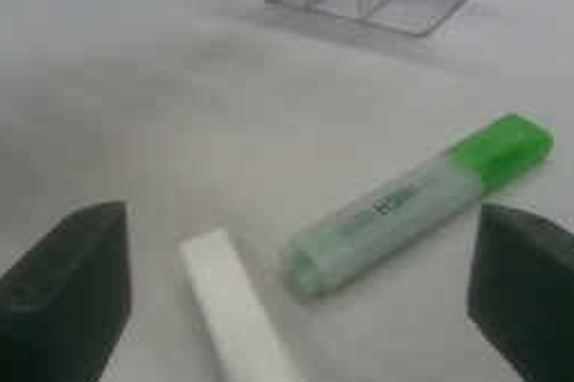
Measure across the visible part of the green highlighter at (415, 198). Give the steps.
Actual size: about 2.3 cm
Opposite edges: (403, 176), (432, 227)
Size in pixels = sqrt((432 - 403)^2 + (227 - 176)^2) = 59 px
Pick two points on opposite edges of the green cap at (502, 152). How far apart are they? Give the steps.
Actual size: about 2.3 cm
Opposite edges: (487, 127), (517, 175)
Size in pixels = sqrt((517 - 487)^2 + (175 - 127)^2) = 57 px
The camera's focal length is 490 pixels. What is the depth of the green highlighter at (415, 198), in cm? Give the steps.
Depth = focal length * actual size / size in pixels = 490 * 2.3 / 59 = 19.1 cm
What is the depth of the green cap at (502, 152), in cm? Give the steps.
Depth = focal length * actual size / size in pixels = 490 * 2.3 / 57 = 19.8 cm
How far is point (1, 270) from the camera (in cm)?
21.8
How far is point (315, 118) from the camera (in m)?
0.251
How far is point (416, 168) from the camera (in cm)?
19.9
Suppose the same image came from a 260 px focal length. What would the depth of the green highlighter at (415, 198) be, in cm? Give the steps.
Depth = focal length * actual size / size in pixels = 260 * 2.3 / 59 = 10.1 cm
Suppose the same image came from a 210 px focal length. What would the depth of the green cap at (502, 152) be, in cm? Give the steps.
Depth = focal length * actual size / size in pixels = 210 * 2.3 / 57 = 8.5 cm
